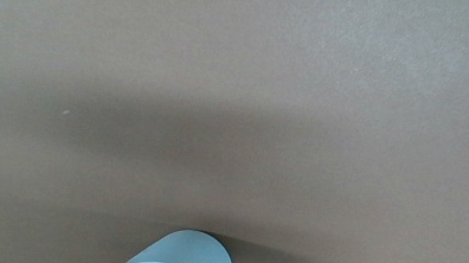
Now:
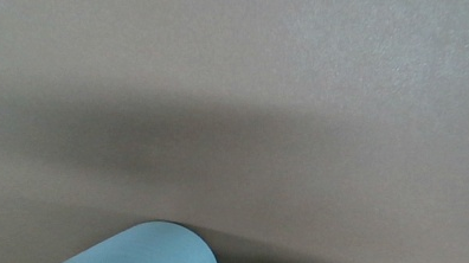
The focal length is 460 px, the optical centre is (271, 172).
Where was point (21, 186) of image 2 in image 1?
[90, 202]
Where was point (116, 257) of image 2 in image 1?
[167, 255]
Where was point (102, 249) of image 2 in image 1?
[155, 249]
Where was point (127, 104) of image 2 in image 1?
[169, 145]
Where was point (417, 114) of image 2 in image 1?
[377, 156]
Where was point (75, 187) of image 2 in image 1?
[129, 204]
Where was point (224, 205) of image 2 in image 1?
[237, 218]
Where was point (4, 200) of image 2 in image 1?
[76, 212]
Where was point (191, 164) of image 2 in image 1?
[214, 188]
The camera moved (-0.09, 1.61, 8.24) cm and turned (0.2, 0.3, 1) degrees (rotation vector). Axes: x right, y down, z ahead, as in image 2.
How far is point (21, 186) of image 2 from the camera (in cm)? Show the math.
In image 1: (90, 202)
Lens distortion: small
With the camera's turn undone = (90, 202) rotated by (-0.2, -0.3, -1) degrees = (88, 207)
Shift in x = 88 − 21 = 67 px
Pixels from centre = 88 − 271 = -183 px
Depth = (focal length × move right − pixels from centre × move ahead) / shift = (460 × (-0.09) − (-183) × 8.24) / 67 = (-41.4 − (-1507.92)) / 67 = 1466.52 / 67 = 21.9 cm
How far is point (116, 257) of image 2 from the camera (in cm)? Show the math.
In image 1: (167, 255)
Lens distortion: small
With the camera's turn undone = (167, 255) rotated by (-0.2, -0.3, -1) degrees = (166, 259)
Shift in x = 166 − 116 = 50 px
Pixels from centre = 166 − 271 = -105 px
Depth = (focal length × move right − pixels from centre × move ahead) / shift = (460 × (-0.09) − (-105) × 8.24) / 50 = (-41.4 − (-865.2)) / 50 = 823.8 / 50 = 16.5 cm
